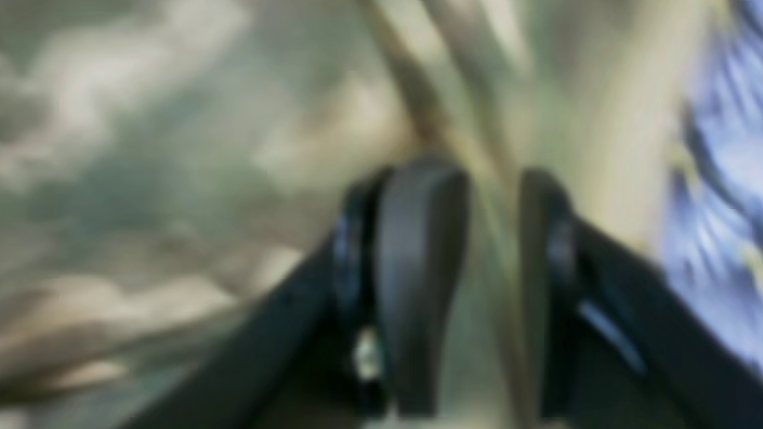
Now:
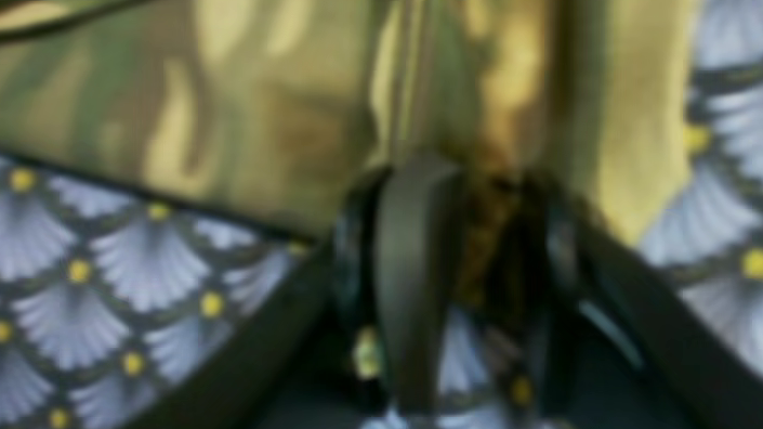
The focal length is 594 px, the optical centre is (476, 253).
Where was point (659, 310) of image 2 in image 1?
on the gripper
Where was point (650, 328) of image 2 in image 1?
on the gripper
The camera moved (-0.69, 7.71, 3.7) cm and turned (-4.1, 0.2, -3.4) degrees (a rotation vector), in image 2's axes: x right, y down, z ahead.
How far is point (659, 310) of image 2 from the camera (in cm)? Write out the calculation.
Same point in image 1: it moves with the camera, so can't triangulate
Depth ≈ 7.9 cm
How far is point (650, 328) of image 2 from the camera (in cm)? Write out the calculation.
Same point in image 1: it moves with the camera, so can't triangulate
Depth ≈ 7.6 cm
